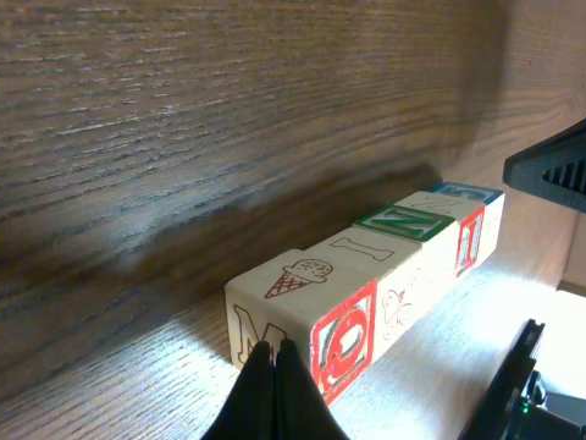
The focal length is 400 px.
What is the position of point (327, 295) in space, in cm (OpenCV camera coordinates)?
(0.9, 1.9, 10.1)

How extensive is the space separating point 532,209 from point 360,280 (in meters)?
0.379

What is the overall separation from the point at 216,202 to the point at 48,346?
48 mm

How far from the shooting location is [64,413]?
0.266ft

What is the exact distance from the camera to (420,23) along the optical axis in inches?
6.16

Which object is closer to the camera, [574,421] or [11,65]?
[11,65]

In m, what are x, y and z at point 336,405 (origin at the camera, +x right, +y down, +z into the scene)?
(0.019, 0.082, 0.175)

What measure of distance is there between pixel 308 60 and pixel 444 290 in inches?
3.90

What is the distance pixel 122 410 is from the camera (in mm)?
92

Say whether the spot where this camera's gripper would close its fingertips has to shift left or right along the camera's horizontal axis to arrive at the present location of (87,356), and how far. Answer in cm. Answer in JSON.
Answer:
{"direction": "left", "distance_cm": 3.9}

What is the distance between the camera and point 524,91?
286 millimetres

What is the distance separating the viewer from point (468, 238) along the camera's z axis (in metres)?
0.162

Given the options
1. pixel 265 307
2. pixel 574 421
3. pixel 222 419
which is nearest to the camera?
pixel 222 419

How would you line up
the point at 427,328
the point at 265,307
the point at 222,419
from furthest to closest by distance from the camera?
the point at 427,328 → the point at 265,307 → the point at 222,419

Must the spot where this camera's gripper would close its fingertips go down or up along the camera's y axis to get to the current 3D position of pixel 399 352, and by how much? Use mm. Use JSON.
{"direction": "down", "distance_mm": 38}

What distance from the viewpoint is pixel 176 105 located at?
8.5cm

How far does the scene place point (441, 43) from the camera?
17.3 cm

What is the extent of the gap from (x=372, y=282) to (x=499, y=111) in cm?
20.1

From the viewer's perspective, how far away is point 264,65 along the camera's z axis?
0.101m

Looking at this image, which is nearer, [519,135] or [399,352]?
[399,352]

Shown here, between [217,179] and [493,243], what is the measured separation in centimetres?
15.1

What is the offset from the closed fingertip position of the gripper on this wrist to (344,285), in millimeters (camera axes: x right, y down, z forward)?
(18, -17, 11)

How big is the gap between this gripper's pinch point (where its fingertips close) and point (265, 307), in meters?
0.013

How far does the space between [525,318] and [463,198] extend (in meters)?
0.466

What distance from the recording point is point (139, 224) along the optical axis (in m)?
0.085

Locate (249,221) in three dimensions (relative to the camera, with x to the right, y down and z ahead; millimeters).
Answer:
(-12, 1, 110)

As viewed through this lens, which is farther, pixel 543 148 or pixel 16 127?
pixel 543 148
